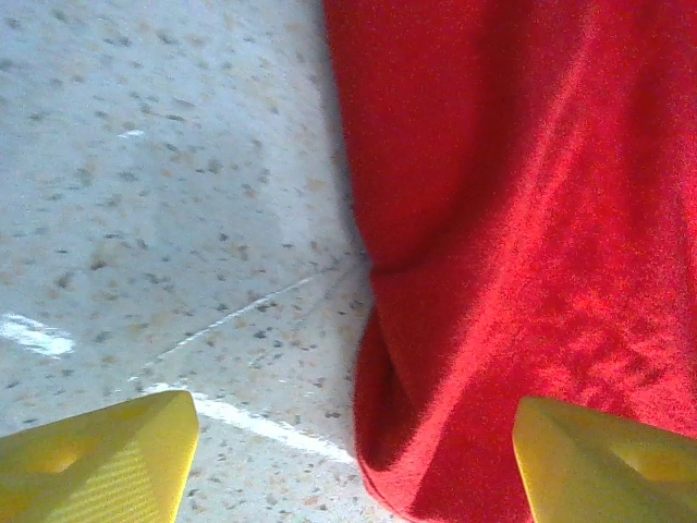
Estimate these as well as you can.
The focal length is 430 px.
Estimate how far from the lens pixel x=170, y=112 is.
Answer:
The camera is 108 millimetres from pixel x=170, y=112.
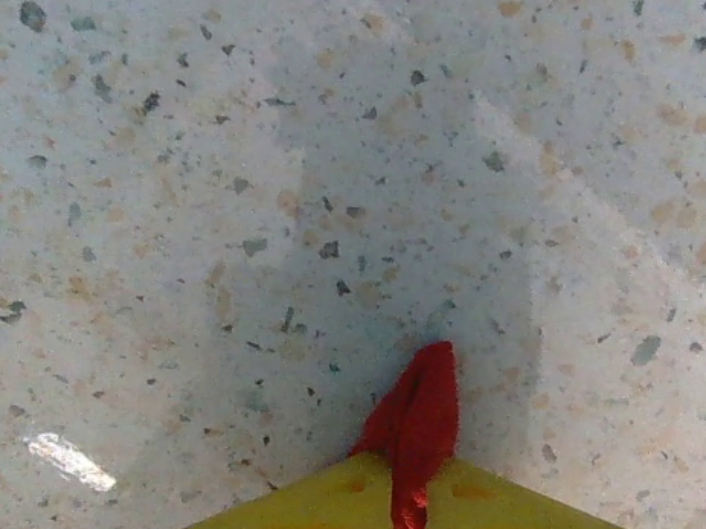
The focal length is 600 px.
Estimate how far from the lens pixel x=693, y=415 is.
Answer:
The camera is 91 millimetres from pixel x=693, y=415.
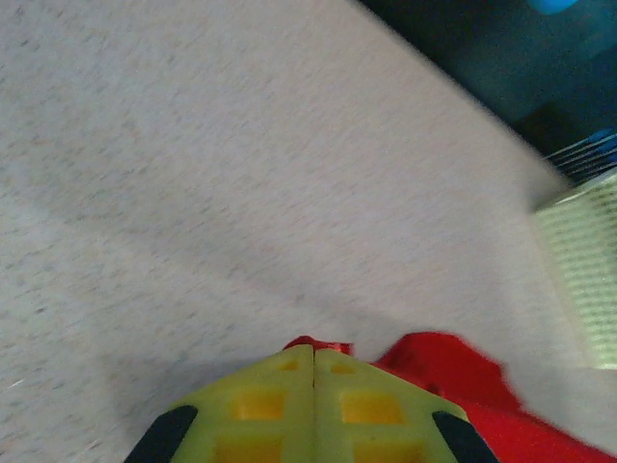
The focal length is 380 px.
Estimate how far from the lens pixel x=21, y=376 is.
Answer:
The camera is 212 millimetres from pixel x=21, y=376.
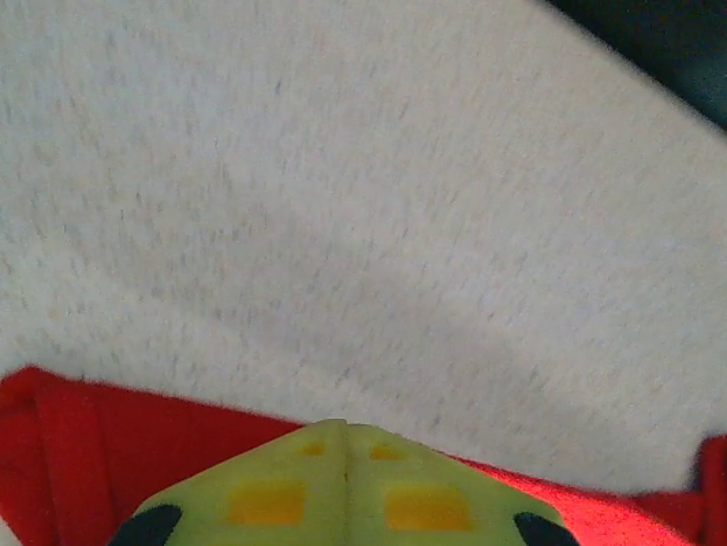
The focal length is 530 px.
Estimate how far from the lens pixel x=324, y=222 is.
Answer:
The camera is 328 millimetres from pixel x=324, y=222.
